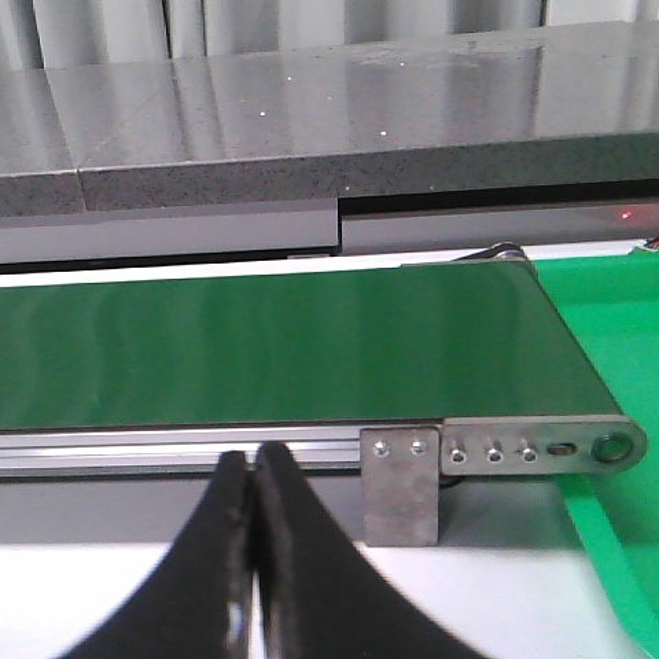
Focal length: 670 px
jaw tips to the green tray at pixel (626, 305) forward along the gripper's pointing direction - 336mm.
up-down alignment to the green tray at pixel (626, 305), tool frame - 86mm down.
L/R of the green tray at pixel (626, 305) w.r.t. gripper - Right.
